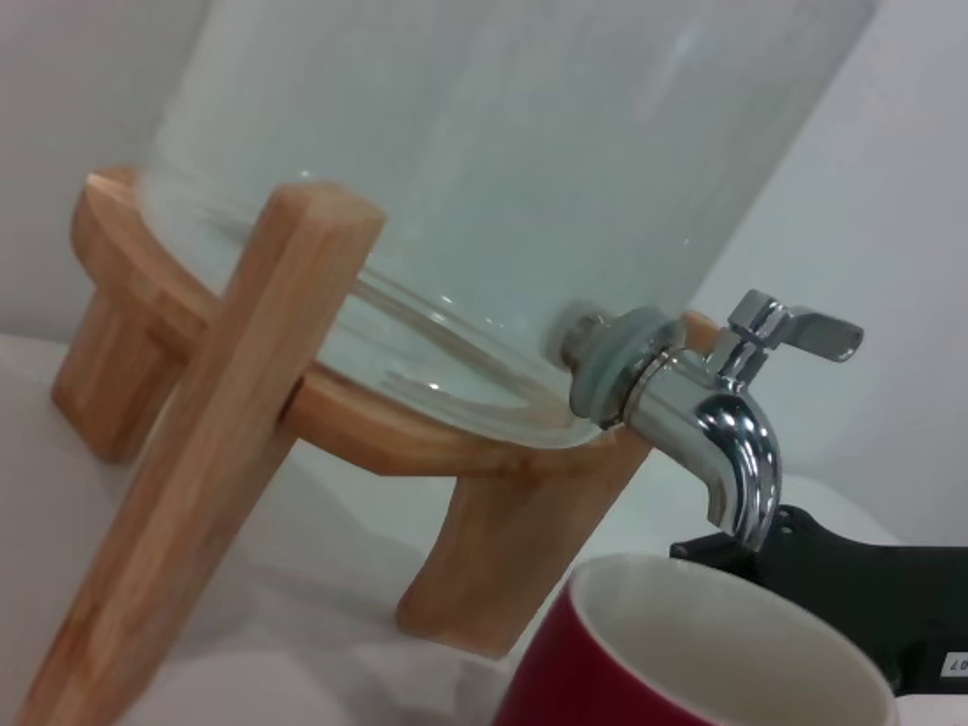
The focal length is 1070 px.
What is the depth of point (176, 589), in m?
0.235
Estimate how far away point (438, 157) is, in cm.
23.9
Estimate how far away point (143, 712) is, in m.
0.268
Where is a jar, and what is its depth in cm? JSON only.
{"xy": [564, 157], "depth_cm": 23.5}
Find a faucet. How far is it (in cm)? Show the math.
Pixel: (686, 399)
Edges: (574, 325), (768, 420)
Span in pixels = √((768 − 574)² + (420 − 325)²) = 216 px
Real span ≈ 4.9 cm
Depth = focal length × real span ÷ span in pixels = 1070 × 4.9 ÷ 216 = 24.3 cm
